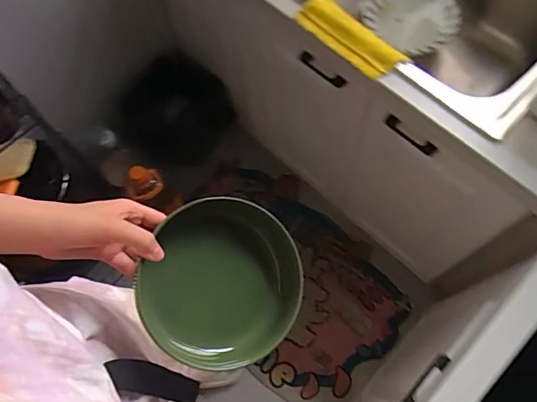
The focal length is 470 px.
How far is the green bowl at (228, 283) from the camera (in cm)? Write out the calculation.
Opposite edges: (218, 196), (218, 371)
Actual size ≈ 19.0 cm
Size in the image = 371 - 196 = 175 px
Depth = focal length * actual size / size in the image = 470 * 19.0 / 175 = 51.0 cm
